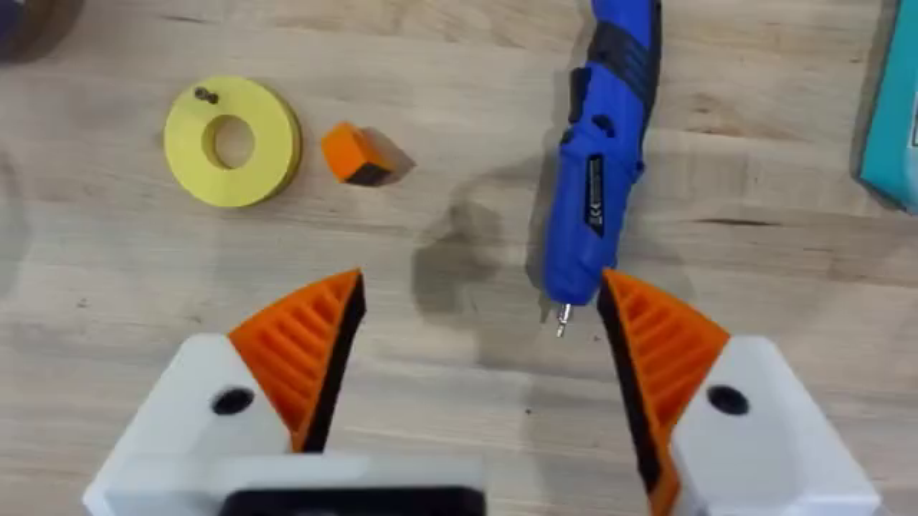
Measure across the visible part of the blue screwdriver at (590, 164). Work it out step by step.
Physical size ~ 5.1 cm
Endpoints: (560, 160), (639, 173)
Apparent size = sqrt((639 - 560)**2 + (173 - 160)**2) = 80 px
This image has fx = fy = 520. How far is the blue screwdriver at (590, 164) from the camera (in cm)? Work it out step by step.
Depth = focal length * physical size / apparent size = 520 * 5.1 / 80 = 33.1 cm
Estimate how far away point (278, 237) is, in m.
0.38
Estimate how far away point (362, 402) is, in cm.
38.9
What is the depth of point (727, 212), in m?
0.37
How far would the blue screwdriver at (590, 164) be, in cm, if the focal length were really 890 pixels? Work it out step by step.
Depth = focal length * physical size / apparent size = 890 * 5.1 / 80 = 56.7 cm
